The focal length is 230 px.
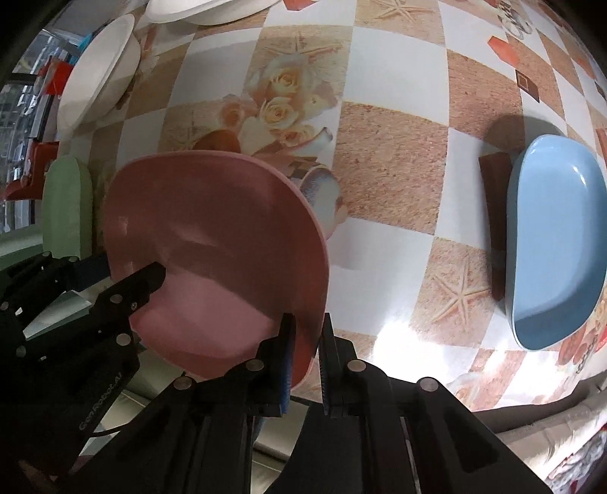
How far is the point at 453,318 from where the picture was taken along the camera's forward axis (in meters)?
0.144

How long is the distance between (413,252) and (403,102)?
0.101 metres

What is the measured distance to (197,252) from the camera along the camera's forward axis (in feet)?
0.464

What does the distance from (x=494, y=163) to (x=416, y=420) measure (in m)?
0.166

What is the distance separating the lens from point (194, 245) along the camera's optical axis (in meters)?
0.140

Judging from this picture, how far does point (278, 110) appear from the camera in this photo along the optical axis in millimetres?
136

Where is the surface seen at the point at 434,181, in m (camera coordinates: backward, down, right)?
(-0.128, -0.050, 0.083)

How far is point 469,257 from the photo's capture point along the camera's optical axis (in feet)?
0.439

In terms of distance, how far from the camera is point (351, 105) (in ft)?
0.417

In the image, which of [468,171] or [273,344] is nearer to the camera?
[273,344]

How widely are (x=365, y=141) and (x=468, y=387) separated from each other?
22.1 centimetres

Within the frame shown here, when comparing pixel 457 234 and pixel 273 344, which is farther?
pixel 457 234

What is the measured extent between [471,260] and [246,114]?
189 mm

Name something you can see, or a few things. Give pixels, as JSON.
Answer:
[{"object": "blue plate", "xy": [557, 243]}]

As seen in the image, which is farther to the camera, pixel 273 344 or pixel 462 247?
pixel 462 247

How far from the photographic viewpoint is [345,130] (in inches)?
5.20

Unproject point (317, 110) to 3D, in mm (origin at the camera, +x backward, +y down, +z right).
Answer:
(-132, -98, 8)

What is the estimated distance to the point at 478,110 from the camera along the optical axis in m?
0.108
